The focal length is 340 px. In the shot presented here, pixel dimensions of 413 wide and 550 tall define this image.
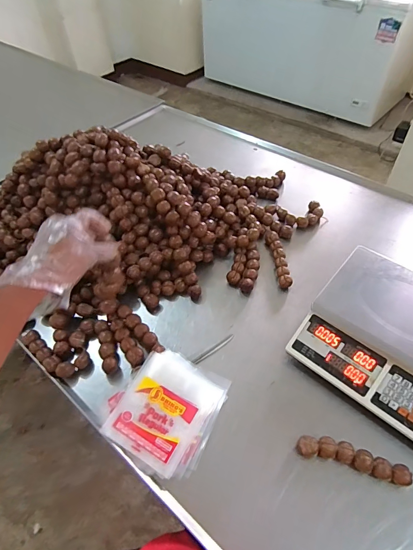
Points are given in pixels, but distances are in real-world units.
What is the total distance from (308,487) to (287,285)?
44.0cm

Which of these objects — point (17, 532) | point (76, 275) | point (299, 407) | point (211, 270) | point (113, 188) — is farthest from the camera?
point (17, 532)

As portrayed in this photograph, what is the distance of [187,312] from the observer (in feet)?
2.816

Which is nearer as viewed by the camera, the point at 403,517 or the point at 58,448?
the point at 403,517

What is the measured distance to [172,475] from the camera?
2.012 feet

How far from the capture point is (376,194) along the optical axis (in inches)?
44.80

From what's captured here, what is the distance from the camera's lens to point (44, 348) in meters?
0.767

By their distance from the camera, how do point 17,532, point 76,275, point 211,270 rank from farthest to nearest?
point 17,532
point 211,270
point 76,275

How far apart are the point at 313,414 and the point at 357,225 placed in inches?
25.76

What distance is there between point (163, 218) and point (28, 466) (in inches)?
47.12

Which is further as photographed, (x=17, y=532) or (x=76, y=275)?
(x=17, y=532)

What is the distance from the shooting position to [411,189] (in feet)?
6.455

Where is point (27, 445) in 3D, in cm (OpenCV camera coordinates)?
(-73.3, 70.1, 141.0)

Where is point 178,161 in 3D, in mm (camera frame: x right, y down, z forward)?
(-79, -324, 962)

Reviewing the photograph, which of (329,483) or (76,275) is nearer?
(76,275)

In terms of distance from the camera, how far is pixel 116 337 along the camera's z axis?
78.0cm

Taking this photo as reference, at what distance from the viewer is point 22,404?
1.510m

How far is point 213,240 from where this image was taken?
0.944 m

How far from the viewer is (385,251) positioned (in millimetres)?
984

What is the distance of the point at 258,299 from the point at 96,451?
101.9cm

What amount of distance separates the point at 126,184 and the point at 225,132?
0.675m

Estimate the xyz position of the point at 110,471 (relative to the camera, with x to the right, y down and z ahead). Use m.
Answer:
(-0.379, 0.777, 1.354)

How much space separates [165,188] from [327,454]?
2.235 ft
